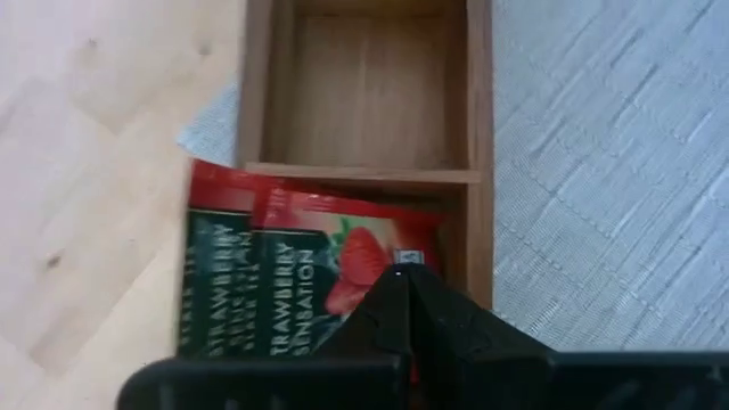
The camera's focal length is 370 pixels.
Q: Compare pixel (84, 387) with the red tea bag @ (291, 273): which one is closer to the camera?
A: red tea bag @ (291, 273)
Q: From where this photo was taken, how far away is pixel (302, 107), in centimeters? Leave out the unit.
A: 15.2
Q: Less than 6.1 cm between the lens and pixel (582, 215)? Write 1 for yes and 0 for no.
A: 0
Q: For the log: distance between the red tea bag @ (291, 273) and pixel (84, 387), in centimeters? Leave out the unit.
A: 11.3
